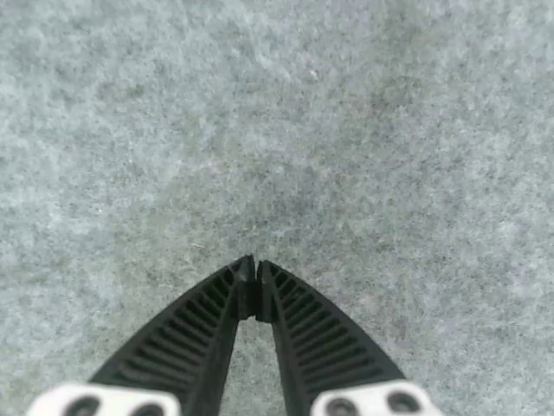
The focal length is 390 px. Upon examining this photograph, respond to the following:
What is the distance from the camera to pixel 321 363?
3.40 inches

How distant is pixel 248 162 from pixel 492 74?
0.102 meters

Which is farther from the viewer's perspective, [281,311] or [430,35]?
[430,35]

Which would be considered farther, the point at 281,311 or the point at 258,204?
the point at 258,204

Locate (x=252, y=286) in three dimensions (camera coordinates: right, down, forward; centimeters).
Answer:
(-0.7, 2.6, 12.3)

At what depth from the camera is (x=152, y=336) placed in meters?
0.092

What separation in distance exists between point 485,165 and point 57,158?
159mm

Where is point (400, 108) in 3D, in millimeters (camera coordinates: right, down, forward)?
(48, -36, 151)

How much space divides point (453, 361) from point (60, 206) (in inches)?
6.26

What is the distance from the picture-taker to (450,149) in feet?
0.506

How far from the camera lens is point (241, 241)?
0.144 m

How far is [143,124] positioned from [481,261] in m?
0.140

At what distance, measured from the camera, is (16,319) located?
0.134 meters

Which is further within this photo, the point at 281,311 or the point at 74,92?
the point at 74,92

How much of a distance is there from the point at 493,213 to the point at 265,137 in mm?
96

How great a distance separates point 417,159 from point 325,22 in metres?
0.062

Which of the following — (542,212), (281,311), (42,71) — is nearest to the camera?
(281,311)

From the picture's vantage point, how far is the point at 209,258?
0.143 m

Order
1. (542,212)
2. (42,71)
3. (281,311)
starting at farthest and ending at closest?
(542,212) → (42,71) → (281,311)

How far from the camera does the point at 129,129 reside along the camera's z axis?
13.9 cm

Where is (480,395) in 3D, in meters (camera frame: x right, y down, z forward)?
(0.084, 0.077, 0.159)

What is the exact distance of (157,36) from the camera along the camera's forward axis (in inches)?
5.46

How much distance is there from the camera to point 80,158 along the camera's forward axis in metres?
0.137
